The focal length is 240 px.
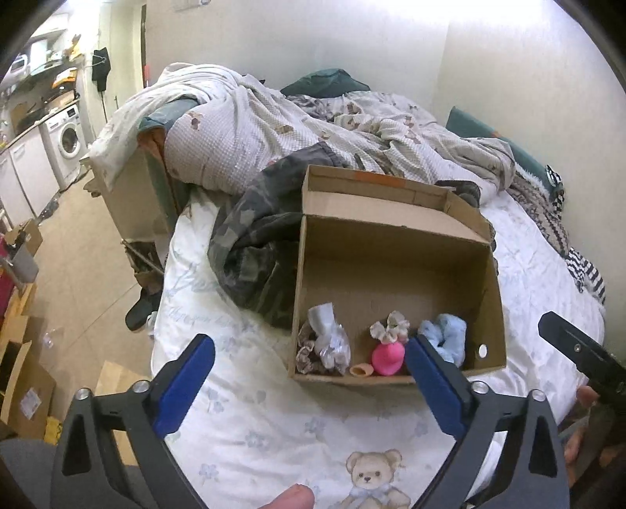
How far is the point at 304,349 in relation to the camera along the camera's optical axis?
0.290m

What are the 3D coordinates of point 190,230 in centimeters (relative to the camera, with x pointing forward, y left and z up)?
(44.4, 24.4, 7.3)

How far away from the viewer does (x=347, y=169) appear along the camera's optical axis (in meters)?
0.420

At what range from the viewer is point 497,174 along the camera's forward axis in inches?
27.45

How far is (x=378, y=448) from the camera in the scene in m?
0.229

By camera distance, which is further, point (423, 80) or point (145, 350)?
point (423, 80)

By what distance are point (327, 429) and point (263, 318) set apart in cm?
17.8

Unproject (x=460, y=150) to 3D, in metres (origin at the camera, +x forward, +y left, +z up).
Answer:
(0.731, -0.589, 0.453)

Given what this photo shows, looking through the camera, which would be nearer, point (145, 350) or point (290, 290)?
point (290, 290)

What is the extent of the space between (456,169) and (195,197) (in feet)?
2.651

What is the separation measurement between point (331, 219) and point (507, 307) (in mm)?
412

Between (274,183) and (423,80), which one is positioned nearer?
(274,183)

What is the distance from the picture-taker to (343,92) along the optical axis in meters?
1.172

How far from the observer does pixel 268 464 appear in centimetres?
20.7

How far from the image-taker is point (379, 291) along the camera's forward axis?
1.170ft

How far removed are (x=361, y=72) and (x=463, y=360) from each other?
67.84 inches

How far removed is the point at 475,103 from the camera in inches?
40.55
